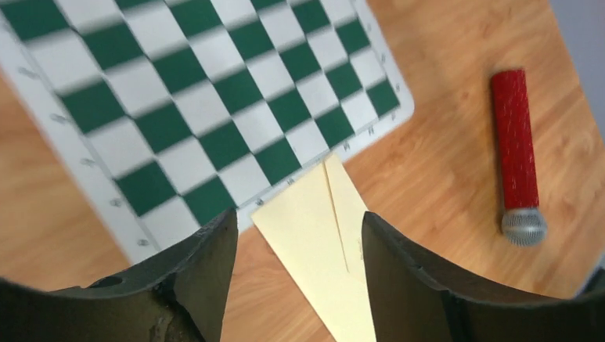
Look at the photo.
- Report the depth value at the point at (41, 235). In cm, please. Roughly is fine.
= 24
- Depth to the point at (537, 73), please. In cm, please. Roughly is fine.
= 52
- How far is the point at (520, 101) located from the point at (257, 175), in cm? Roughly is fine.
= 36
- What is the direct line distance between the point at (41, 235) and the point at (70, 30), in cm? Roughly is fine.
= 16
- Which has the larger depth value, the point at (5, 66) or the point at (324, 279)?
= point at (324, 279)
